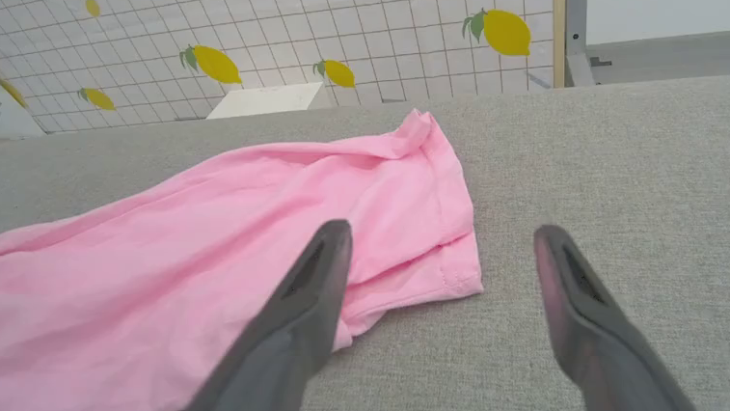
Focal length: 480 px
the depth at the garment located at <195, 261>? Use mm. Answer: 275
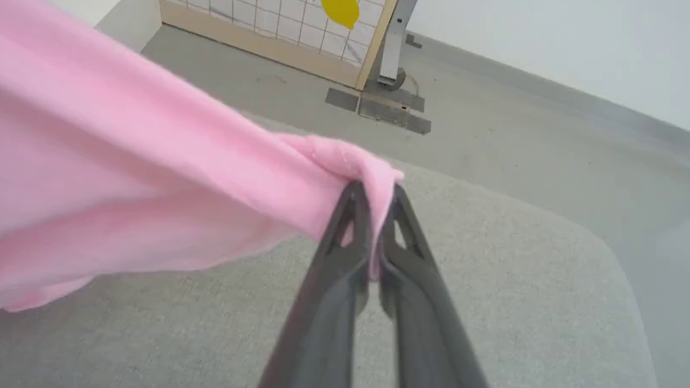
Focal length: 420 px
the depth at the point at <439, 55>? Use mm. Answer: 1060
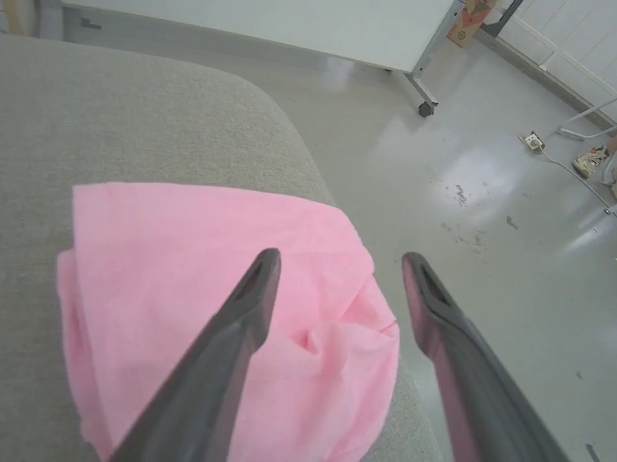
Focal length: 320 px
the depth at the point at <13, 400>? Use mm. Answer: 136
